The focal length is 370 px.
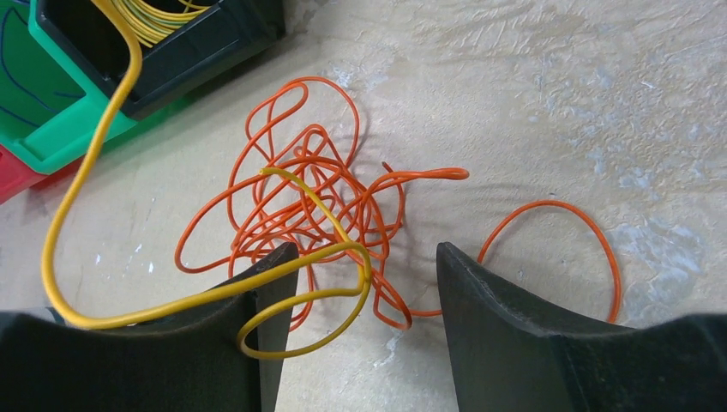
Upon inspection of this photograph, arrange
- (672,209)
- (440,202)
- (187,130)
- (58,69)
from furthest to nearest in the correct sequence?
(58,69) > (187,130) > (440,202) > (672,209)

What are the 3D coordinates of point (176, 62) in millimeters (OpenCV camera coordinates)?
(-109, -84, 208)

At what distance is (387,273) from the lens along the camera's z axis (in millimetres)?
169

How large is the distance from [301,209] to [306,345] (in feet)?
0.222

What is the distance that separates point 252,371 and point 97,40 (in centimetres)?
23.3

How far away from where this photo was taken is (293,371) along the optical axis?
0.187 meters

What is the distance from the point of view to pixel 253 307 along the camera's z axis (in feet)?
0.302

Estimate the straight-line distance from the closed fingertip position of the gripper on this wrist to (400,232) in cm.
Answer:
2.5

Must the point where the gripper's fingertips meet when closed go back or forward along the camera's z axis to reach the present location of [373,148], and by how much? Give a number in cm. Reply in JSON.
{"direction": "forward", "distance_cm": 3.2}

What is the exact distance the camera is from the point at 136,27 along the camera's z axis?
221 millimetres

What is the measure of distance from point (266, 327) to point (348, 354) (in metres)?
0.081

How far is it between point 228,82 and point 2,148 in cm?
19.0

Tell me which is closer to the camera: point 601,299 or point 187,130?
point 601,299

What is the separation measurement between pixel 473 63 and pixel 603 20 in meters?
0.050

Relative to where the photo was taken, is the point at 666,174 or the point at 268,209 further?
the point at 268,209

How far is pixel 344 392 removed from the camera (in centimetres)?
17.2

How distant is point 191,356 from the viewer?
61 mm

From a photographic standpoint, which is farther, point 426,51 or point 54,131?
point 54,131

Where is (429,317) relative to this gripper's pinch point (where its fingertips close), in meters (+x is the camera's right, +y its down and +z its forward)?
(0.026, 0.029, 0.008)

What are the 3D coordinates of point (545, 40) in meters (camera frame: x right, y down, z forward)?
(0.071, -0.069, 0.149)

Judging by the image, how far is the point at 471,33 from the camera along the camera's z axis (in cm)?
16.5

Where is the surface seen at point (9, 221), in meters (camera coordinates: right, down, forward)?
(-0.373, 0.010, 0.381)

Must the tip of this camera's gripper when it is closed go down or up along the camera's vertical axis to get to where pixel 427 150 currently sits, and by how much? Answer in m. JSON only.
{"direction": "up", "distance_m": 0.043}

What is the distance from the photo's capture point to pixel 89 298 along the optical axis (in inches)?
11.36

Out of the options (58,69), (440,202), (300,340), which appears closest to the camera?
(440,202)

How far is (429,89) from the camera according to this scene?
172mm

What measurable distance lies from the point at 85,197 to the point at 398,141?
291mm
